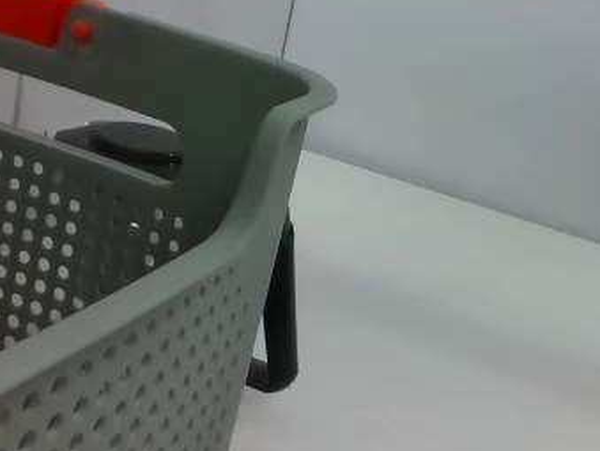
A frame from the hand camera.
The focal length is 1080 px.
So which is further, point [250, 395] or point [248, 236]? Point [250, 395].
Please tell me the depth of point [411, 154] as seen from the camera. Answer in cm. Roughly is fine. 95 cm.
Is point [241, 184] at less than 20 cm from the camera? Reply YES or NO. NO.
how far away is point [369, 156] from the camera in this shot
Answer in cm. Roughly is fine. 96 cm.
